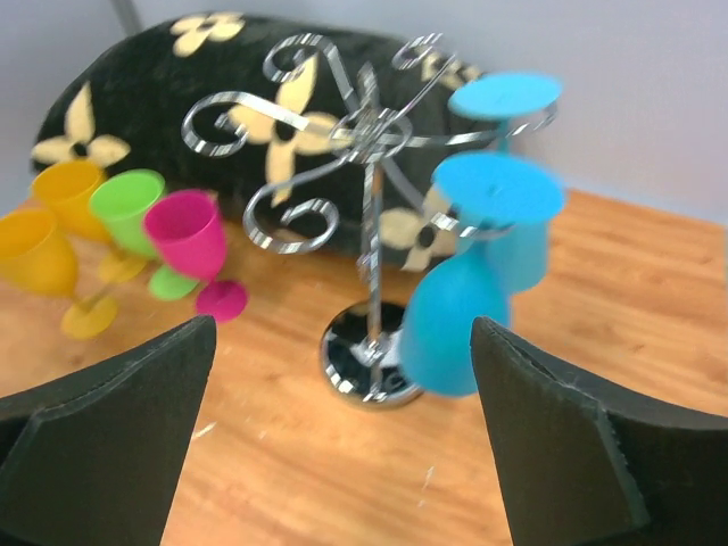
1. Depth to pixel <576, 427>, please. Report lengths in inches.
3.1 inches.
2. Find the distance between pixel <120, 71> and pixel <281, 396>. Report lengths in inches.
19.9 inches.
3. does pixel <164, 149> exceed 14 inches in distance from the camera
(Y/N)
Y.
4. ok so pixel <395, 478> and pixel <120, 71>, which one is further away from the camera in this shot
Pixel <120, 71>.
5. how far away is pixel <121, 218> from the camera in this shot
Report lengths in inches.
19.8 inches.
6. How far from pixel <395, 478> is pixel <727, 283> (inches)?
21.0 inches.
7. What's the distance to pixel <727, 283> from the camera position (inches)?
24.0 inches.
